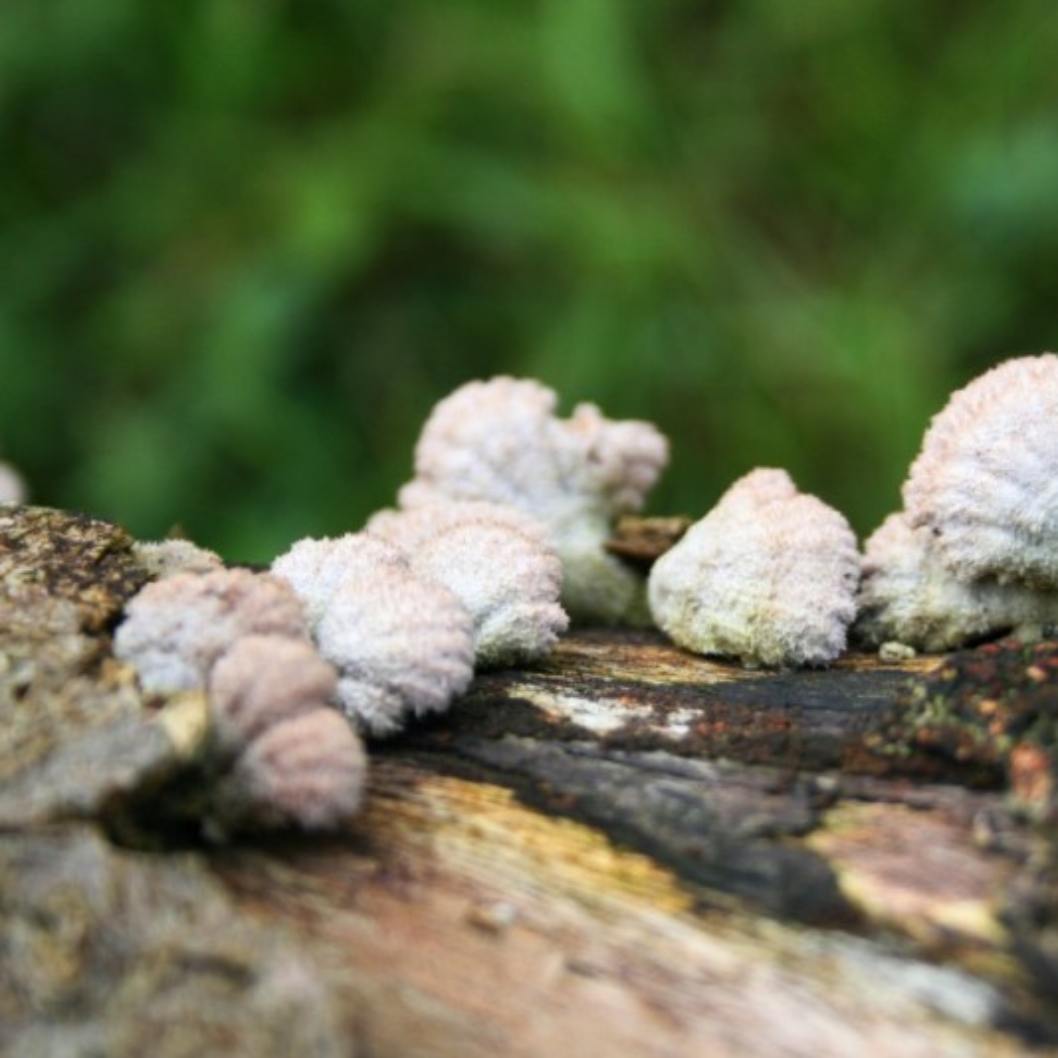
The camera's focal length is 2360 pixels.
Please report the distance between the lens and the cream-colored mushroom cap at <1021, 472>.
[1] 99 millimeters [2] 172 millimeters
2
Tell me the distance from the viewpoint to the fuzzy white mushroom cap at <543, 478>.
[1] 197 millimeters [2] 109 millimeters
1
Tell me the distance from the viewpoint to the cluster of mushrooms.
[1] 110 millimeters [2] 180 millimeters [3] 68 millimeters
2
How much distance separates the camera from the surface at <407, 781>?
[1] 77 millimeters [2] 706 millimeters [3] 337 millimeters [4] 161 millimeters
4
Camera distance of the pinkish mushroom cap at <201, 623>?
[1] 157 millimeters [2] 232 millimeters
1
Is the camera more than 82 millimeters away from the surface at <597, 613>?
[1] No [2] Yes
2
The surface at <541, 852> and the surface at <573, 478>: which of them is farther from the lens?
[1] the surface at <541, 852> [2] the surface at <573, 478>
2
How long would a straight line from the pinkish mushroom cap at <201, 623> to the cluster of mushrooms at <730, 585> be?
[1] 23 millimeters [2] 42 millimeters
2
